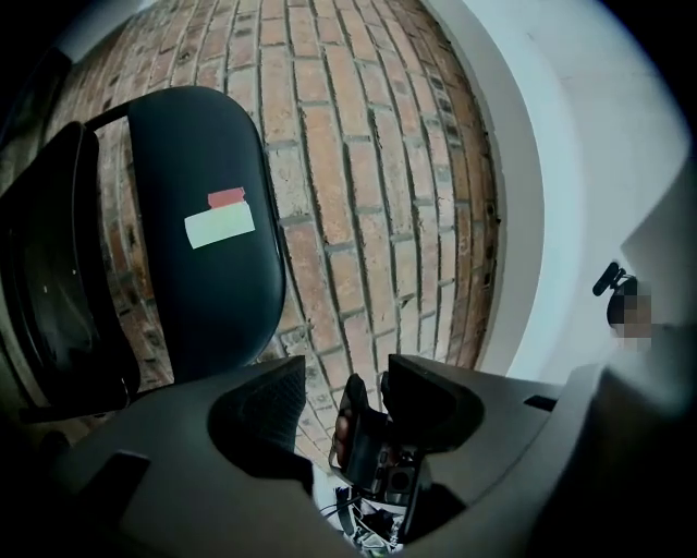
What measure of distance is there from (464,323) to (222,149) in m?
0.60

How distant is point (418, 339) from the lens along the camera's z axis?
0.35 metres

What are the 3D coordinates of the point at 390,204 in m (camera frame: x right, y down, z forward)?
(0.071, -0.119, 0.250)

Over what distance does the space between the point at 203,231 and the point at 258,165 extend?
104mm

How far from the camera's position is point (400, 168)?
0.24 meters

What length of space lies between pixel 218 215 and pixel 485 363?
727 mm

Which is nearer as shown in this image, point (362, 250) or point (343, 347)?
point (362, 250)

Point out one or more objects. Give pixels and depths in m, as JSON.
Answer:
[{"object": "chair", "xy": [202, 217], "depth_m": 0.137}]

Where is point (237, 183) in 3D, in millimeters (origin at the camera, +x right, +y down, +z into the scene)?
(-124, -107, 153)

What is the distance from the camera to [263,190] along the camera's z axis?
174mm

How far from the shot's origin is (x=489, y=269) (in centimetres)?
36.5

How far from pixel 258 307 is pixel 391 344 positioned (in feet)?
0.89

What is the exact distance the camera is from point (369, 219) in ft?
0.81

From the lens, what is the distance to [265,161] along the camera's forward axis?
187 millimetres

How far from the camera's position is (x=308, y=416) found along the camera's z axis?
1.079 ft

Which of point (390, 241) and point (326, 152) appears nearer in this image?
point (326, 152)

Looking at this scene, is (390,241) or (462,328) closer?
(390,241)

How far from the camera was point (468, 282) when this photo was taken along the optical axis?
0.35 metres
